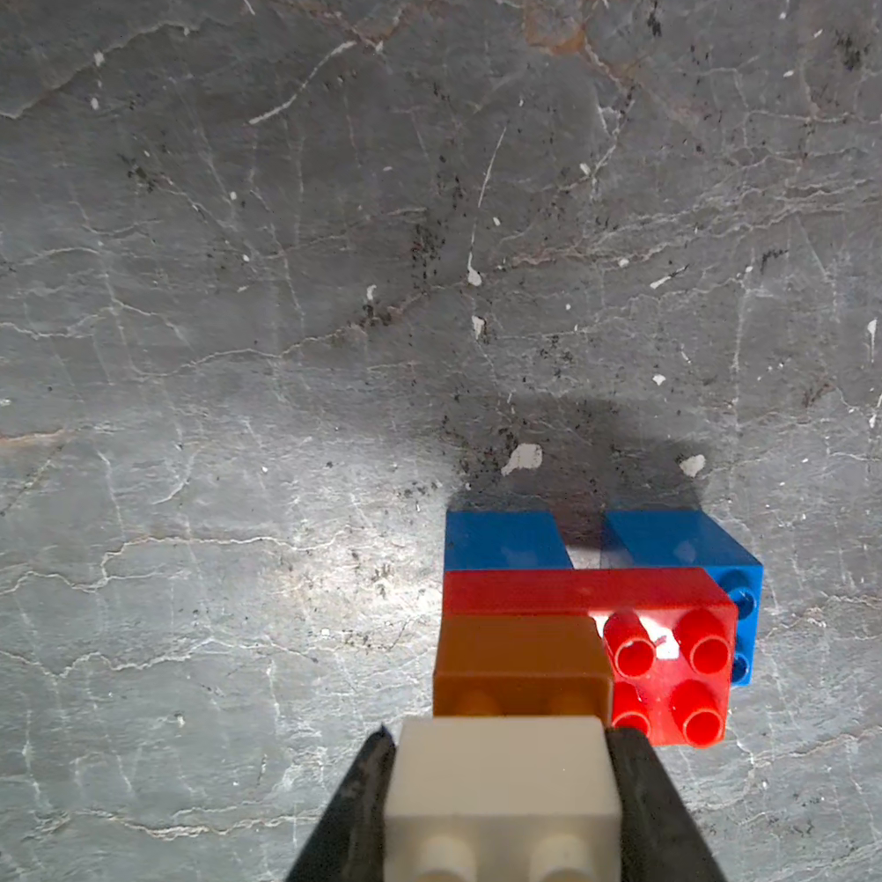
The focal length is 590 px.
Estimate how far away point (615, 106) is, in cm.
15.7
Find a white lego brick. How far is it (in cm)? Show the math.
Location: (500, 797)
Edge pixels: (385, 855), (619, 855)
Span in pixels = 619 - 385 = 234 px
True span ≈ 3.0 cm
Distance from the camera = focal length × true span / span in pixels = 590 × 3.0 / 234 = 7.6 cm
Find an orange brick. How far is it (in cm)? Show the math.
Location: (518, 665)
Edge pixels: (434, 662), (612, 670)
Span in pixels = √((612 - 434)² + (670 - 662)²) = 178 px
True span ≈ 3.1 cm
Distance from the camera = focal length × true span / span in pixels = 590 × 3.1 / 178 = 10.3 cm
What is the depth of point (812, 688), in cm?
20.0
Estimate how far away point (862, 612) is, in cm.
19.5
